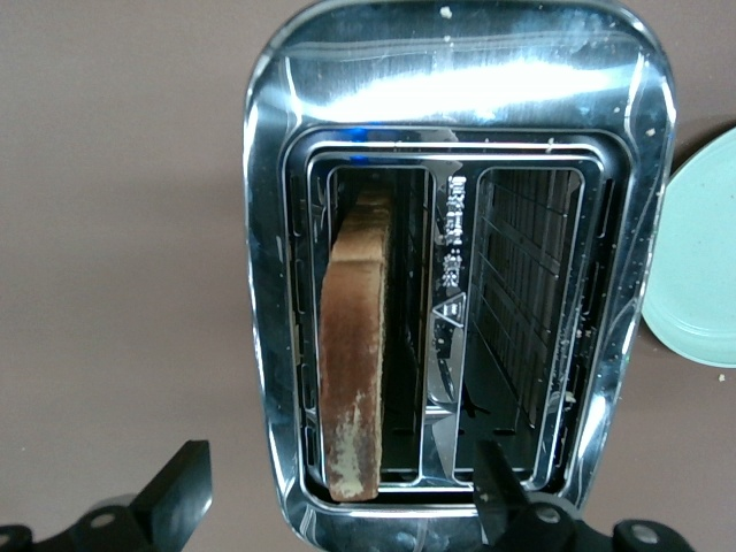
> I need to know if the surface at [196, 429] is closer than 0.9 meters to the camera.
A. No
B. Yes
B
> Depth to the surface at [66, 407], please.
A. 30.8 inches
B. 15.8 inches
B
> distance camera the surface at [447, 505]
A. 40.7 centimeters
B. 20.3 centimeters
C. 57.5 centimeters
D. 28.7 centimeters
B
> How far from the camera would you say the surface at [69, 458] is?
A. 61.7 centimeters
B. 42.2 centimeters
B
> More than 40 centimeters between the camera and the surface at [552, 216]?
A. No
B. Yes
A
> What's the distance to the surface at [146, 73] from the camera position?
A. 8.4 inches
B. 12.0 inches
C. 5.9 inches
B
